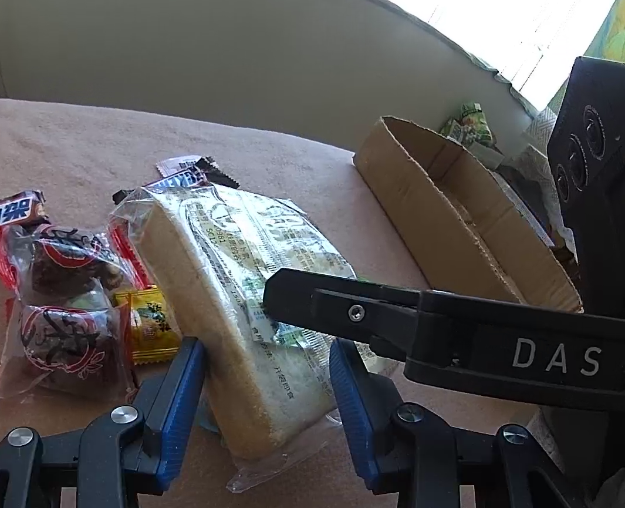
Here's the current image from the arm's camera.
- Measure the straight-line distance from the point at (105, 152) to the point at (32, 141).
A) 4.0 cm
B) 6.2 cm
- B) 6.2 cm
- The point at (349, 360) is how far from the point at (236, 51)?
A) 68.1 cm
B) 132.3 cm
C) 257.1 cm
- A) 68.1 cm
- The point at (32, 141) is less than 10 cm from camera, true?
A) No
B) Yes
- A) No
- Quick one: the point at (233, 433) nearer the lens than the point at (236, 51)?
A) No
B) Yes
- B) Yes
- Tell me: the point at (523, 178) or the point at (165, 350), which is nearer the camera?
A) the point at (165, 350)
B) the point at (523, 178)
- A) the point at (165, 350)
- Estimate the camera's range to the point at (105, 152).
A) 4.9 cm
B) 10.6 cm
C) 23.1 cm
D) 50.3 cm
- C) 23.1 cm
